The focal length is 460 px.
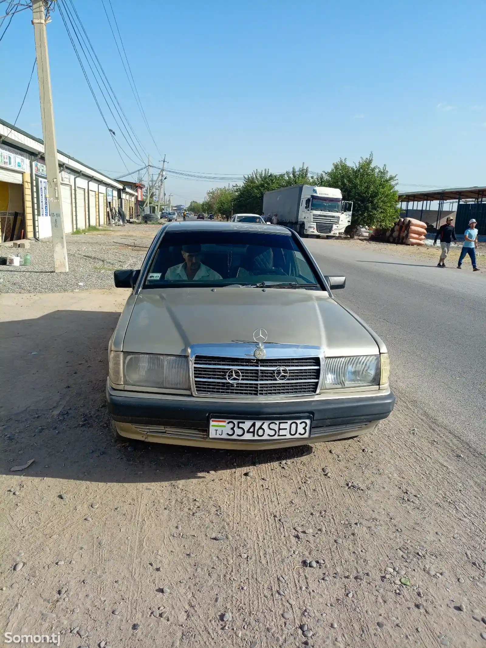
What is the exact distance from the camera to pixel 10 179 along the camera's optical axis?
17.7m

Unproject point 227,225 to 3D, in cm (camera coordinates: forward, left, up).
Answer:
(473, 15, 100)

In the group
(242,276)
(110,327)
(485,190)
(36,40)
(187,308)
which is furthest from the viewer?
(485,190)

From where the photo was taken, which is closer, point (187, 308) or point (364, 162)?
point (187, 308)

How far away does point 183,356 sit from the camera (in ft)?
9.09

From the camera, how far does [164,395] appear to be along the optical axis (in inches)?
110

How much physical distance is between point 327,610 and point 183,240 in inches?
127

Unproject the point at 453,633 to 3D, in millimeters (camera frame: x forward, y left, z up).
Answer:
(1919, -868, -1276)

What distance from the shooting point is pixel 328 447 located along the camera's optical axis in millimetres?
3430

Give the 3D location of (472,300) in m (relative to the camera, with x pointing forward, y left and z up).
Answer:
(9.73, -4.80, 0.48)

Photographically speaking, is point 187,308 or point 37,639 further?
point 187,308

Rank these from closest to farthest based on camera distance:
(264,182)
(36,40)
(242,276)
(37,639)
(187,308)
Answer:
(37,639) < (187,308) < (242,276) < (36,40) < (264,182)

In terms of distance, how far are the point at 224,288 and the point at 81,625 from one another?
2.57m

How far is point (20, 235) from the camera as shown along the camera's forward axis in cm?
1992

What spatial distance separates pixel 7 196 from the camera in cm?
1977

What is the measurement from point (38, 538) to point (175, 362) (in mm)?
1153

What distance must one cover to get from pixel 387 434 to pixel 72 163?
1045 inches

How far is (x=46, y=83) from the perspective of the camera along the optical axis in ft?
34.6

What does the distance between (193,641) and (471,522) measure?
1.68 m

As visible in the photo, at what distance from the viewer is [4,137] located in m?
15.6

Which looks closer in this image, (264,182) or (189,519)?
(189,519)

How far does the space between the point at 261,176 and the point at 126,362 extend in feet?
217

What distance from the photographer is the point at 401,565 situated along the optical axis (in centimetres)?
228
